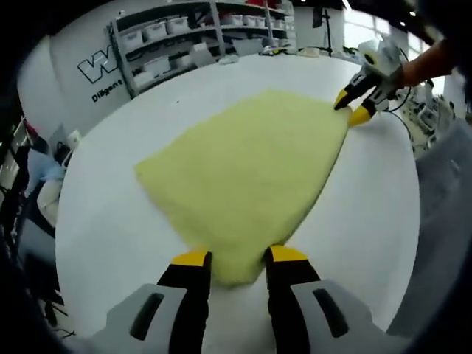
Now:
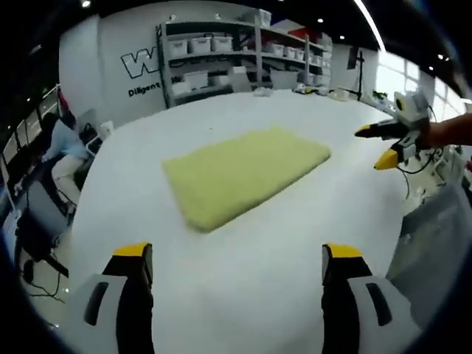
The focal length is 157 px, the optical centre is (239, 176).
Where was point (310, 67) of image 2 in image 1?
[274, 32]
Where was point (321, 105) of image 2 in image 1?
[294, 63]
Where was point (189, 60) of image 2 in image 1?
[147, 49]
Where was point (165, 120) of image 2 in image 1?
[130, 110]
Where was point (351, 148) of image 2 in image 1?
hidden
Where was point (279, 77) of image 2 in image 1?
[242, 45]
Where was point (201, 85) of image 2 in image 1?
[164, 71]
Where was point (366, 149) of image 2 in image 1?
hidden
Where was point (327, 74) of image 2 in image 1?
[293, 37]
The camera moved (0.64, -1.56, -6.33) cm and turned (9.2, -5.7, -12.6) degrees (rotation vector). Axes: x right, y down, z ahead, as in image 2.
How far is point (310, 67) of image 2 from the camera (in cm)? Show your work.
In image 1: (274, 32)
Lens distortion: too large to triangulate
Depth by eye ≈ 326.0 cm
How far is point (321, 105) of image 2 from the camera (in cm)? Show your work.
In image 1: (294, 63)
Lens distortion: too large to triangulate
Depth by eye ≈ 83.4 cm
